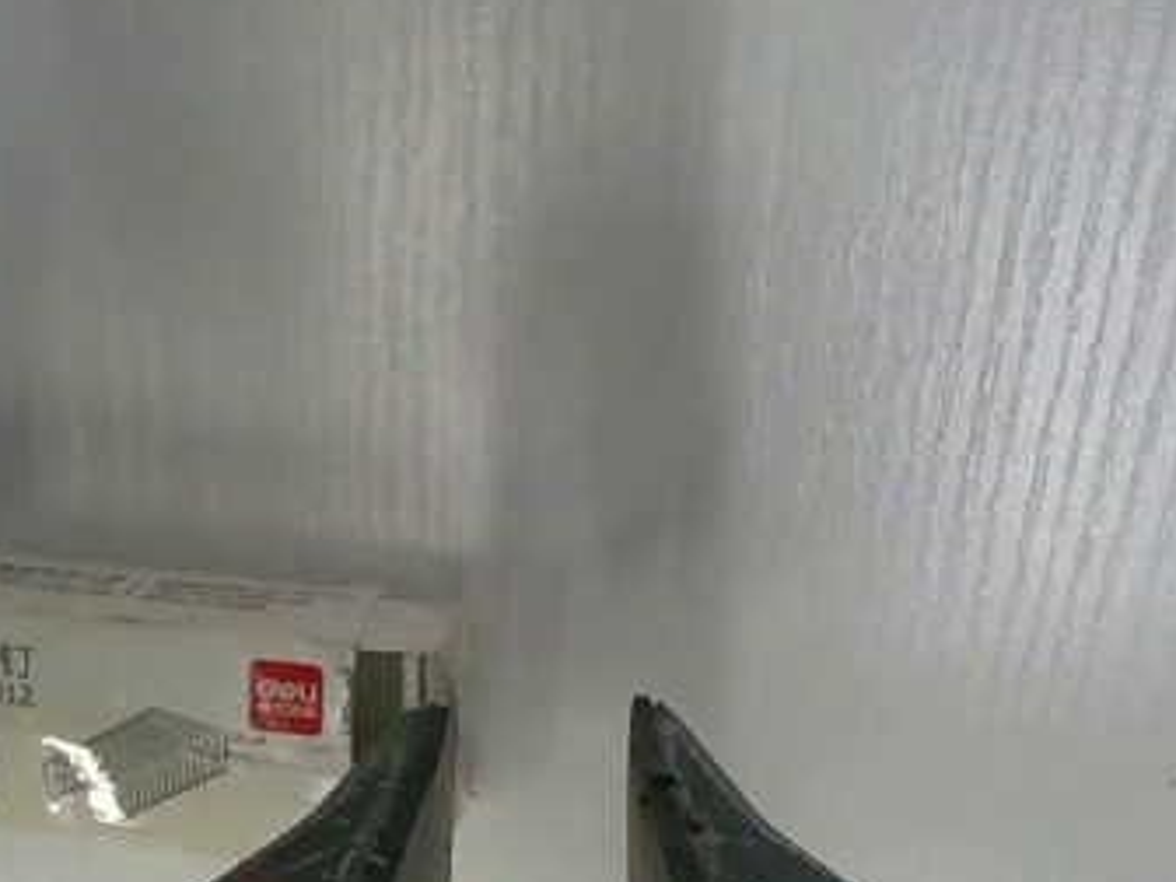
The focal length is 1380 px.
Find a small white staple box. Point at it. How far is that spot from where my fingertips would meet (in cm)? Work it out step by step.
Where the fingertips would meet: at (539, 737), depth ≈ 14.9 cm
Small white staple box: at (166, 705), depth ≈ 15.5 cm
Ahead = object depth − fingertip depth = 15.5 − 14.9 = 0.6 cm
Right of the fingertips ≈ -4.2 cm
Down from the fingertips ≈ -0.3 cm
Straight-line distance = √(ahead² + right² + down²) = √(0.6² + (-4.2)² + (-0.3)²) = 4.3 cm
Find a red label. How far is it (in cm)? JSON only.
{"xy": [281, 687], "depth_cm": 15.2}
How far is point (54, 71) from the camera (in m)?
0.146
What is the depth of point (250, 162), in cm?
14.8
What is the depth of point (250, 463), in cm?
16.0
